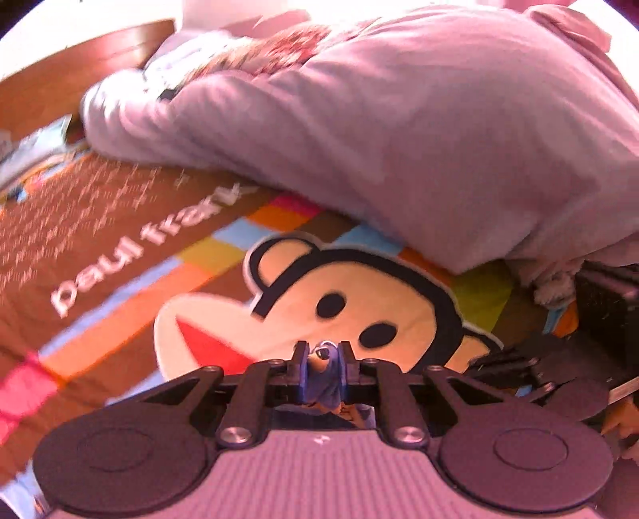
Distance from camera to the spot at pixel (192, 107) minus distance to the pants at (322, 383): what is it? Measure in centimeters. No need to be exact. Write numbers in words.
thirty-eight centimetres

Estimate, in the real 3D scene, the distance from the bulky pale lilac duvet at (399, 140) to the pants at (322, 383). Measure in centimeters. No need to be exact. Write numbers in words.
twenty-six centimetres

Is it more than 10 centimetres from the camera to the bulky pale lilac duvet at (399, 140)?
yes

